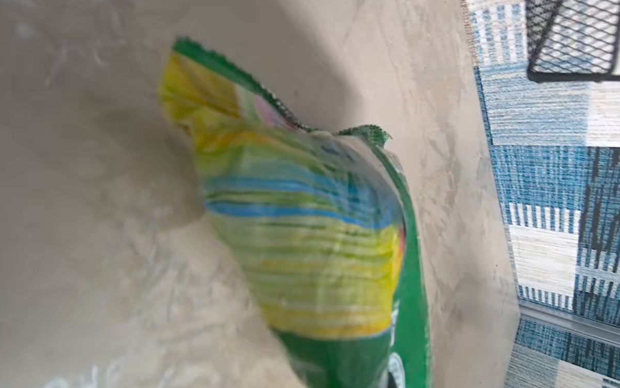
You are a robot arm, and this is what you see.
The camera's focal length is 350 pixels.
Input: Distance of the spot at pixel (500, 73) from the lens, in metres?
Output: around 0.372 m
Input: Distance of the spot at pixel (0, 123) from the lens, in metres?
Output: around 0.097 m
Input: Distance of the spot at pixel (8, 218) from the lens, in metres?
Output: around 0.101 m
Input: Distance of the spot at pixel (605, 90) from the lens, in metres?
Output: around 0.327 m
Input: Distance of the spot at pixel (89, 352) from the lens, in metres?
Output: around 0.119 m
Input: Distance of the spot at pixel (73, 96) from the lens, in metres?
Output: around 0.107 m
